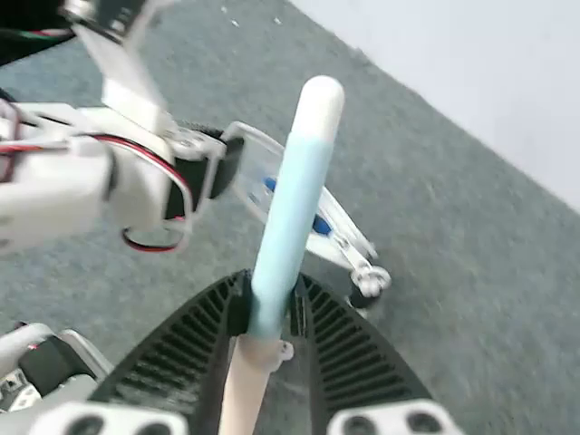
<question>How far into the scene is the point at (x=350, y=14), counting from the camera? Round it.</question>
<answer>That's 23 inches.</answer>
<question>From the camera, how far is the point at (x=227, y=89)? Round it.</question>
<answer>Around 23 inches.</answer>
<question>How far away does the point at (x=108, y=404) sit from the point where this was shot? Round it.</question>
<answer>3 inches, roughly.</answer>
<question>how far is the point at (x=505, y=416) from the point at (x=449, y=326) in real life
Round it.</question>
<answer>That's roughly 3 inches.</answer>
<question>Is the point at (x=505, y=416) at less than 7 inches from the camera?</question>
<answer>Nope.</answer>
